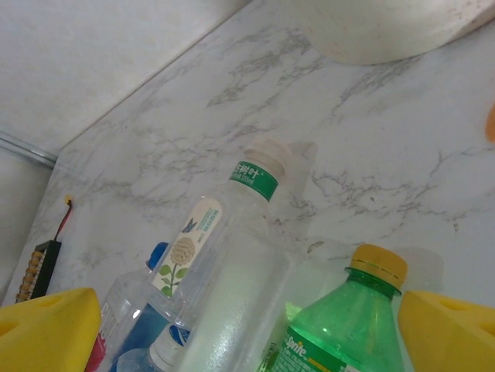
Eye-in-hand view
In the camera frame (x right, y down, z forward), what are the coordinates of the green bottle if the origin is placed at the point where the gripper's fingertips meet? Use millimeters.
(47, 34, 54)
